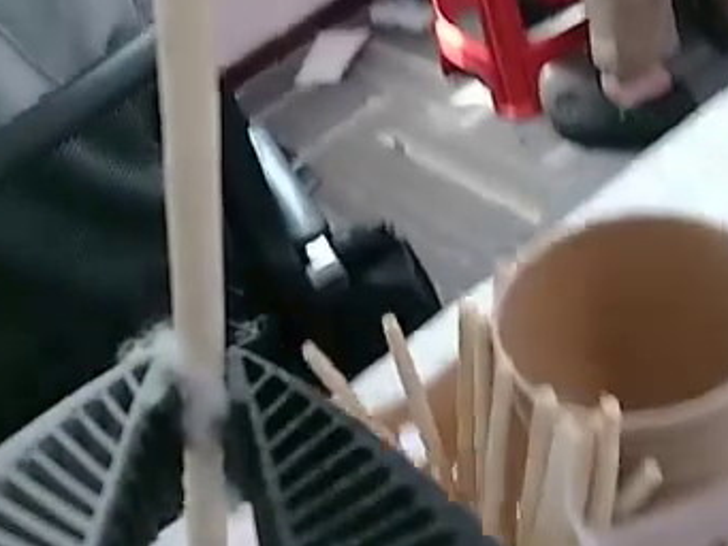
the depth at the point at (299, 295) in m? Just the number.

0.79

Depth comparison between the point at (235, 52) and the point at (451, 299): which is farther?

point at (235, 52)

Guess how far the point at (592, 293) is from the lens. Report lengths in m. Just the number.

0.32

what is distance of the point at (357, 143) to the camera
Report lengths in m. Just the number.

2.05

